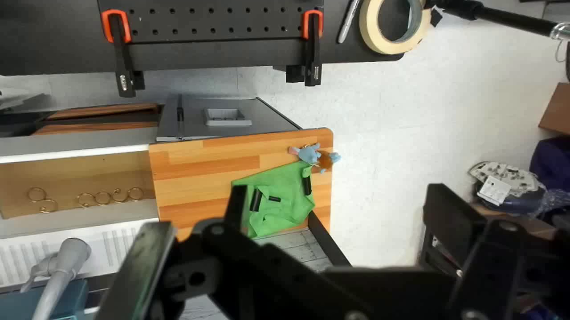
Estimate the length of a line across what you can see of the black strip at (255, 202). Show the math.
True size ≈ 5.2 cm
Endpoints: (253, 211), (258, 189)
Apparent size = √((258 − 253)² + (211 − 189)²) = 23 px
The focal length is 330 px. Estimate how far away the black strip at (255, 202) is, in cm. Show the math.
Depth = focal length × true size / apparent size = 330 × 5.2 / 23 = 74.6 cm
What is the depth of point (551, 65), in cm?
155.6
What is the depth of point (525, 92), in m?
1.57
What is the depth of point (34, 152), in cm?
62.1
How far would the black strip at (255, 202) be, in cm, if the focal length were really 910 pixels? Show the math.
Depth = focal length × true size / apparent size = 910 × 5.2 / 23 = 205.7 cm
